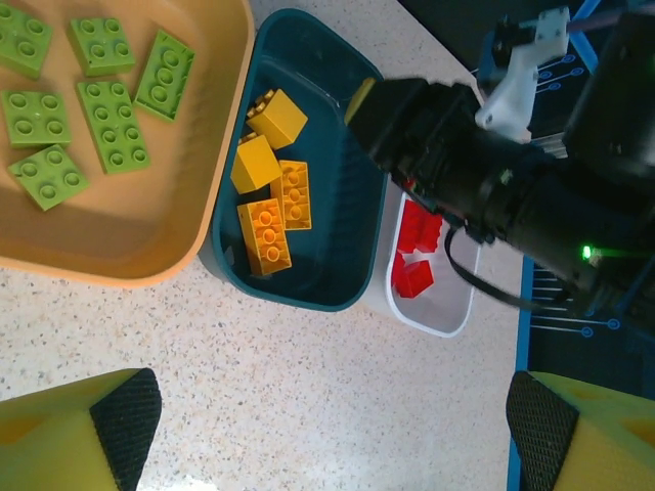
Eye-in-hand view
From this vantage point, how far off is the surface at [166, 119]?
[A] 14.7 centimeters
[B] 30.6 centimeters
[B] 30.6 centimeters
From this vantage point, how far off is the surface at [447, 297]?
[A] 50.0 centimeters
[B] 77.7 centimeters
[A] 50.0 centimeters
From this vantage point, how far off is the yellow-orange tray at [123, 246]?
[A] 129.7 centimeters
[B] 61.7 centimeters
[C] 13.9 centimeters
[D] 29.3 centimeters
[D] 29.3 centimeters
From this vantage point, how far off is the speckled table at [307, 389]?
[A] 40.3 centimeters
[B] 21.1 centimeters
[A] 40.3 centimeters
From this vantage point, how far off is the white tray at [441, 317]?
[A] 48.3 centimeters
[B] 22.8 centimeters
[A] 48.3 centimeters
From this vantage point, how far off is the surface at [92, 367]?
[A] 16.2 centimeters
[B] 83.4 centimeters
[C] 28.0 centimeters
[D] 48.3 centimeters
[C] 28.0 centimeters
